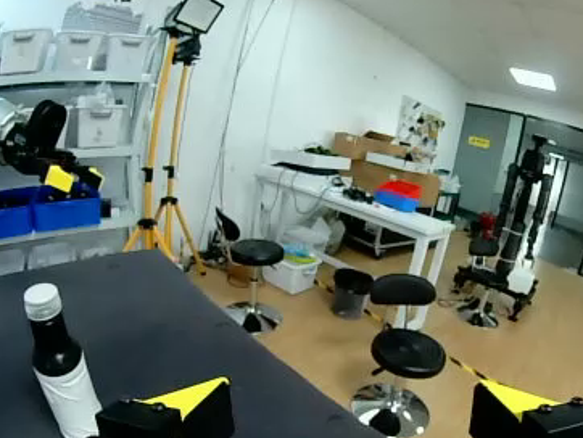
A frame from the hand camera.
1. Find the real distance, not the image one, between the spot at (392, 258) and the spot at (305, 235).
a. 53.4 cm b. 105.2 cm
b. 105.2 cm
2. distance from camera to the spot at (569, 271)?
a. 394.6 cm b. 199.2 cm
a. 394.6 cm
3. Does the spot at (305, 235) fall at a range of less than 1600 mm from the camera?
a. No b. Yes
a. No
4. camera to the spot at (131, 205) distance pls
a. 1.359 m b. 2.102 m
b. 2.102 m
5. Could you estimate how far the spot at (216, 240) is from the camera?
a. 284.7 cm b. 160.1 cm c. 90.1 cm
a. 284.7 cm
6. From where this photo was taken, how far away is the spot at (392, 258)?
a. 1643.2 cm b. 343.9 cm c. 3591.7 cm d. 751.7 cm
b. 343.9 cm
